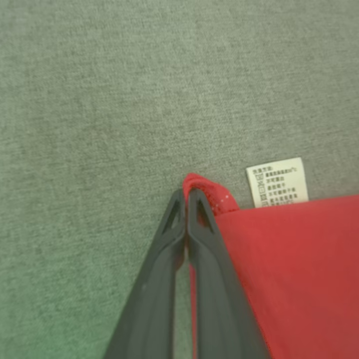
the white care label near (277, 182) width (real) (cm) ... 2.0
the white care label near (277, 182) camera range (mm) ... 114
